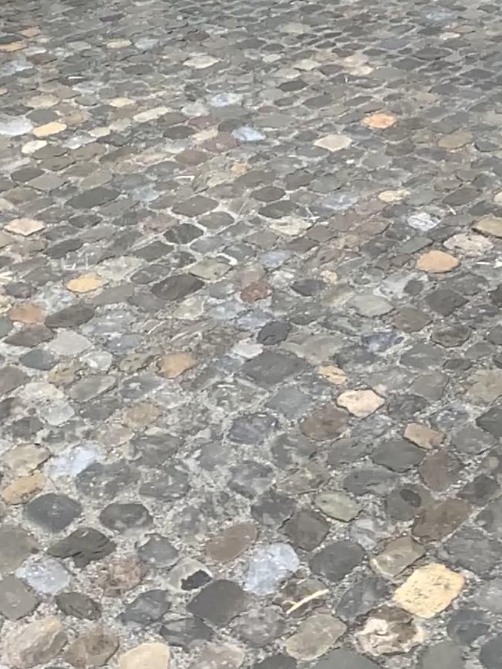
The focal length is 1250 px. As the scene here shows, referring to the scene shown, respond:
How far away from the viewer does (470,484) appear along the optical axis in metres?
2.38

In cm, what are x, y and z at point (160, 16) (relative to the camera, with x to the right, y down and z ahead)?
(-35, -125, 481)

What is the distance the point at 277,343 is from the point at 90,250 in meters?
0.64

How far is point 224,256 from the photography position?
3.13m

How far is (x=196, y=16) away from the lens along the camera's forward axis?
15.8 ft

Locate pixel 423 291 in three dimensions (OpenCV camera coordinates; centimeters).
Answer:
(41, -10, 300)

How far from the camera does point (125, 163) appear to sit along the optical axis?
3615 mm

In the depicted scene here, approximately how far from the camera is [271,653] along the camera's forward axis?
1.99 m

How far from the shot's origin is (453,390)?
264cm

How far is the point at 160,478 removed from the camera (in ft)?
7.76

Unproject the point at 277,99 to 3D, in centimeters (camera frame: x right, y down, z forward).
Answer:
(9, -78, 411)

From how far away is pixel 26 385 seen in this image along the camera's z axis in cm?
261

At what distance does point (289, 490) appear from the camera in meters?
2.35
